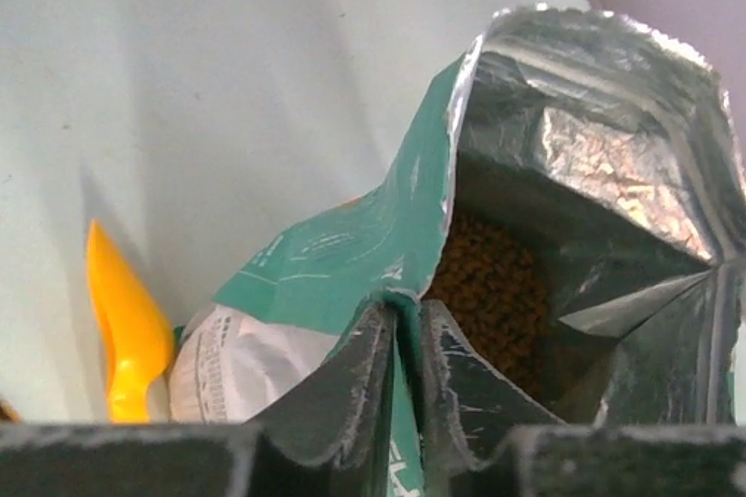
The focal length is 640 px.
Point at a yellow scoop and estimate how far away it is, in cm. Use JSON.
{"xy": [136, 334], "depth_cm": 41.9}
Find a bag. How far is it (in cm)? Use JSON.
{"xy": [566, 145], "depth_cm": 21.1}
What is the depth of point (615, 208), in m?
0.213
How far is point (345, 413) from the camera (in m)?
0.084
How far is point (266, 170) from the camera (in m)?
0.537
